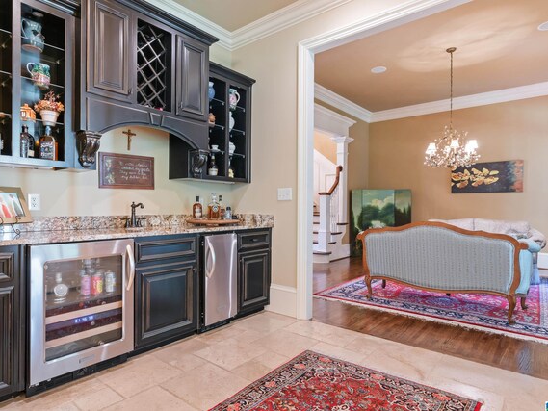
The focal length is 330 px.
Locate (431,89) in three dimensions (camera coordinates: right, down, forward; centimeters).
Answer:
(279, -206, 597)

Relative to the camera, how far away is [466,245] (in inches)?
132

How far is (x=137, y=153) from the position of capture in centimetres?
295

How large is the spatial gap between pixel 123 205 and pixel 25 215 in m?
0.77

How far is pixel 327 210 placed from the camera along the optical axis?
6.21 m

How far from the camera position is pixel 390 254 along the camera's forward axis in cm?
382

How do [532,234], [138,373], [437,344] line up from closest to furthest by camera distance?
[138,373]
[437,344]
[532,234]

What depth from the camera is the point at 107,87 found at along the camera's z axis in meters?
2.36

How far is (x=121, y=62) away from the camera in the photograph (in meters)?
2.45

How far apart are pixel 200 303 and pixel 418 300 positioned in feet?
8.42

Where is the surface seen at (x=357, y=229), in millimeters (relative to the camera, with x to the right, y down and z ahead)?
(1746, 505, 6988)

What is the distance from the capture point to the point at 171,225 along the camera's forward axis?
3.21 metres

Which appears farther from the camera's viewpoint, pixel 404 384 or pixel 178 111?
pixel 178 111

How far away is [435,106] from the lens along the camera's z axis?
680 cm

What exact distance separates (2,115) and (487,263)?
4.11 meters

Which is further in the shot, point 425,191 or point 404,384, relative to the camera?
point 425,191

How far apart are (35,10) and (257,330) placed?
2899mm

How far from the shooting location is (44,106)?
7.12ft

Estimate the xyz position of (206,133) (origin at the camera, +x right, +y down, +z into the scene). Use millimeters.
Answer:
(-645, -688, 3129)

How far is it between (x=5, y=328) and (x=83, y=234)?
2.14 ft

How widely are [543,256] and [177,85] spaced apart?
254 inches

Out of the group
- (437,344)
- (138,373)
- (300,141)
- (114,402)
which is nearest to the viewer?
(114,402)

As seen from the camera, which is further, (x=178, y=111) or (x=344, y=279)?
(x=344, y=279)
